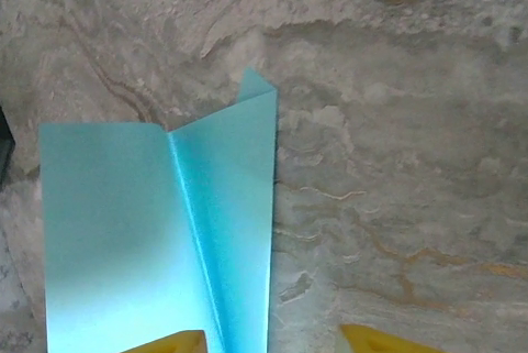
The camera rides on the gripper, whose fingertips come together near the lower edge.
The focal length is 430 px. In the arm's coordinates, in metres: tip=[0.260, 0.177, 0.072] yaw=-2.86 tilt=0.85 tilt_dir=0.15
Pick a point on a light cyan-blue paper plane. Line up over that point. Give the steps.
Light cyan-blue paper plane: at (159, 217)
Spot straight below the gripper: (413, 256)
Gap right in the image ≈ -0.104 m
Gap up in the image ≈ -0.011 m (as if seen from straight overhead; perspective puts the point's pixel above the landing spot)
Image right, in the arm's axes = (cos(yaw), sin(yaw)) = (cos(-2.86), sin(-2.86)) = (-0.961, -0.278)
Image up, in the arm's axes = (-sin(yaw), cos(yaw)) = (0.278, -0.961)
Move = gap right * image right + gap up * image up = -0.104 * (-0.961, -0.278) + (-0.011) * (0.278, -0.961) = (0.097, 0.039) m
New position = tip + move = (0.260, 0.177) + (0.097, 0.039) = (0.357, 0.216) m
Length of the move = sqrt(0.097^2 + 0.039^2) = 0.105 m
Lined up before the move (within 0.02 m)? 0.105 >= 0.02, so no
